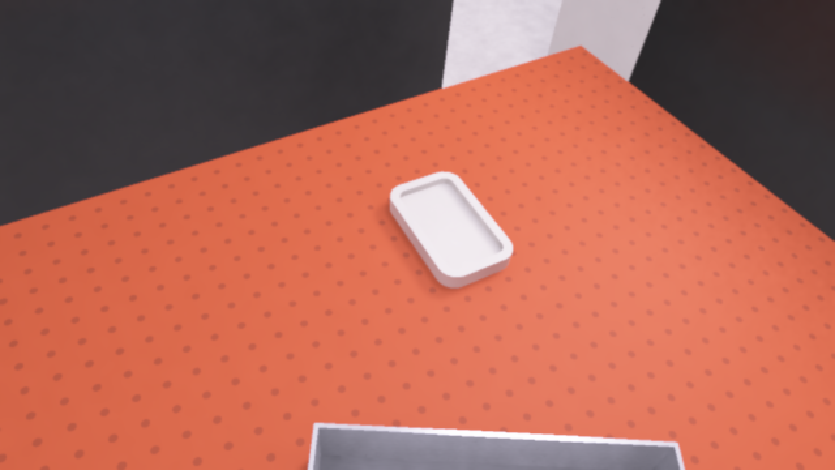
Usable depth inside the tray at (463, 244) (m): 0.008
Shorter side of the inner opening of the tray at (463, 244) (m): 0.061
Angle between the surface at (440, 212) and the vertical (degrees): 90
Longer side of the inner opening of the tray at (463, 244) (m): 0.108
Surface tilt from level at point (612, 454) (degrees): 90
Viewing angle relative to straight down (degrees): 41
